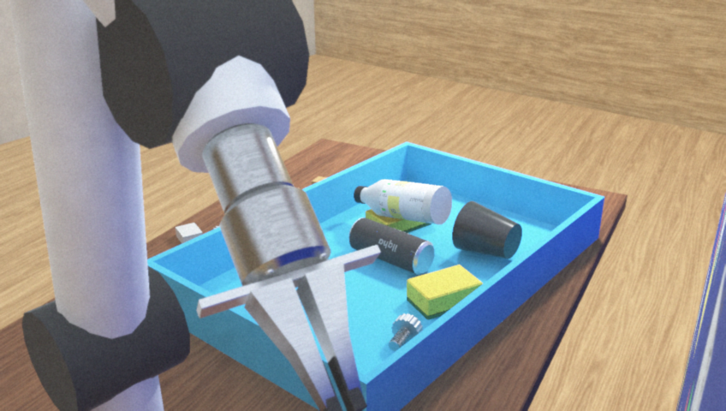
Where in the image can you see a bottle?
[407, 200]

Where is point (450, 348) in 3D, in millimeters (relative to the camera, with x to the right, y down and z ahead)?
(107, 176, 886)

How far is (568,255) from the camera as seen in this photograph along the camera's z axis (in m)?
1.11

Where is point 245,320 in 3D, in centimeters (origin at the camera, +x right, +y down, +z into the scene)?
(-14.1, 13.8, 86.7)

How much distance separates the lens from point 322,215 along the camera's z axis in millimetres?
1246

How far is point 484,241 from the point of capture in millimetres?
1096

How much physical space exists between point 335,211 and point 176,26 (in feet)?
2.78

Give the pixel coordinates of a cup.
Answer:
[485,232]

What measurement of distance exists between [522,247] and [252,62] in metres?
0.79

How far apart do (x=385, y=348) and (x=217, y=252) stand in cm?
31.0

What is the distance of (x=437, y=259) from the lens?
1135 millimetres

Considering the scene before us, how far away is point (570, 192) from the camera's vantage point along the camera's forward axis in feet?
3.92

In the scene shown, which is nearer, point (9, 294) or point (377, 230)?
point (377, 230)

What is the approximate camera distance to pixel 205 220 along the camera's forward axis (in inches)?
49.97

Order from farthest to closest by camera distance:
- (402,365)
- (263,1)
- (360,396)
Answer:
1. (402,365)
2. (263,1)
3. (360,396)

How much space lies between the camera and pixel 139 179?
573 mm

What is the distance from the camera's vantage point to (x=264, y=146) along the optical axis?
454 millimetres

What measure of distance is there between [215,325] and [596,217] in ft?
2.06

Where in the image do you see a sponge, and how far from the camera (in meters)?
(440, 290), 0.986 meters

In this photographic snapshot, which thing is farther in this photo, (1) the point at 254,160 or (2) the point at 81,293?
(2) the point at 81,293

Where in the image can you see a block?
[187, 232]
